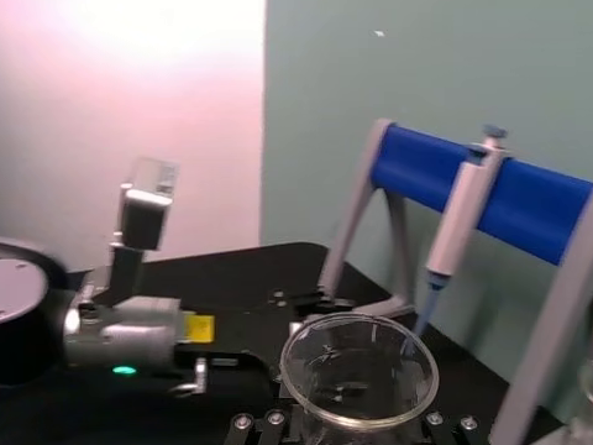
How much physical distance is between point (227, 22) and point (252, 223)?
451mm

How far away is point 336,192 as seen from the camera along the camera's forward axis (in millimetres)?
858

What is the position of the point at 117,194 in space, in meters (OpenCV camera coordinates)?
(-0.368, -0.058, 1.033)

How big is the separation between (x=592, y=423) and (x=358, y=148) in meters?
0.524

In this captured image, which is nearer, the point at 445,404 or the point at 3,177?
the point at 445,404

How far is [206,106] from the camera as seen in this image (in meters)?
1.045

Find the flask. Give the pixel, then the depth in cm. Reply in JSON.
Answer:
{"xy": [357, 380], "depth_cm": 17.6}

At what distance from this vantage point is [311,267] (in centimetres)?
80.3

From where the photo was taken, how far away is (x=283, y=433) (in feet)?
0.476

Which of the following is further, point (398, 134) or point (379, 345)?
point (398, 134)

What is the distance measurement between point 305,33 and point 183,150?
360 millimetres

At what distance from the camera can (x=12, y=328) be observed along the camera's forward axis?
327 millimetres

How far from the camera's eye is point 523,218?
395 millimetres

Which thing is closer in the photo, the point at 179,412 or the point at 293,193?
the point at 179,412

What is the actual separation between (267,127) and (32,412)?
2.484ft

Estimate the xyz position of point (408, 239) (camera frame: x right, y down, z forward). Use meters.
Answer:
(0.151, 0.022, 0.646)

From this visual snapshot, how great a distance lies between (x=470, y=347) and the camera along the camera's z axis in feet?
1.987

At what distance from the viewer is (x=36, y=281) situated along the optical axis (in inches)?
13.88
